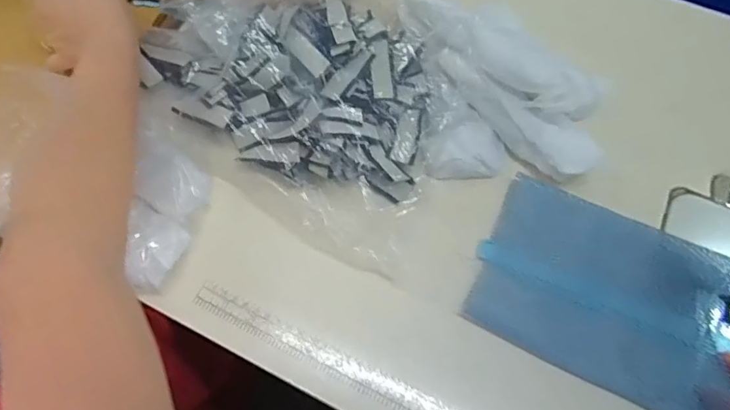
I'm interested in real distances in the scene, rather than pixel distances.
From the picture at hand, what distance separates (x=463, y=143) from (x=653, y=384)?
236 millimetres

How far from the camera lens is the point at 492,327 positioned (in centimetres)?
40.7

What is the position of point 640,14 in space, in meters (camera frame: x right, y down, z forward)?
(0.282, -0.197, 0.537)

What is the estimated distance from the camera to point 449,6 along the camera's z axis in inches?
18.68

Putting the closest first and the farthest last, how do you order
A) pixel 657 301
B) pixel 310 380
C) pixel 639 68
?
1. pixel 310 380
2. pixel 657 301
3. pixel 639 68

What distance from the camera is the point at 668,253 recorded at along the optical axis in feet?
1.41

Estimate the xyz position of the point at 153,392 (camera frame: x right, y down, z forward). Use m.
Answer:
(-0.112, 0.098, 0.253)

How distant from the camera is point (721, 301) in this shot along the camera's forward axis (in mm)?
419

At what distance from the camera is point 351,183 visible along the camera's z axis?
0.43m

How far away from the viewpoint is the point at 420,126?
0.45 metres

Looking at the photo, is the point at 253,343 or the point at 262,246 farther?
the point at 262,246

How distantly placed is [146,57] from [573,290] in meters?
0.43

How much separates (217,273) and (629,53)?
0.48 meters

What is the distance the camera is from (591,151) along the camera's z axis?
0.46m

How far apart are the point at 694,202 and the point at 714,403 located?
0.17 metres

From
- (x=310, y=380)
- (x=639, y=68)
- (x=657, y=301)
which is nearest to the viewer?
(x=310, y=380)

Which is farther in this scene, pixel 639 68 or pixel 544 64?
pixel 639 68

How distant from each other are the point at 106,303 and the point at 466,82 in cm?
35.1

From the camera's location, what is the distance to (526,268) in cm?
42.5

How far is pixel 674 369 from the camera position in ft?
1.31

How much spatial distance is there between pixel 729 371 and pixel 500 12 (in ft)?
1.15

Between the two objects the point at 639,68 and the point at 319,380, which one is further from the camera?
the point at 639,68

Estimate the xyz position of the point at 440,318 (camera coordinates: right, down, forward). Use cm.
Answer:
(6.0, 9.3, 41.3)
